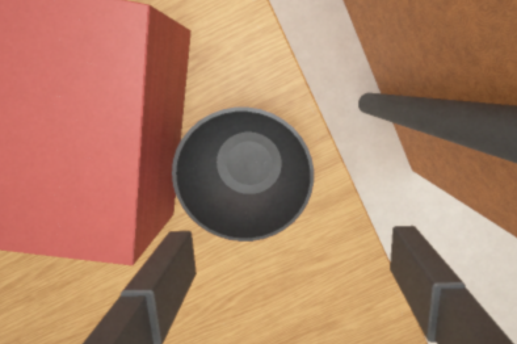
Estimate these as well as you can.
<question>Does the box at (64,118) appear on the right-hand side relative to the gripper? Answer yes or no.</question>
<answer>No</answer>
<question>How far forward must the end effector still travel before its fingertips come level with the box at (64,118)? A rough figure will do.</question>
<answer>0.07 m along the approach axis.</answer>
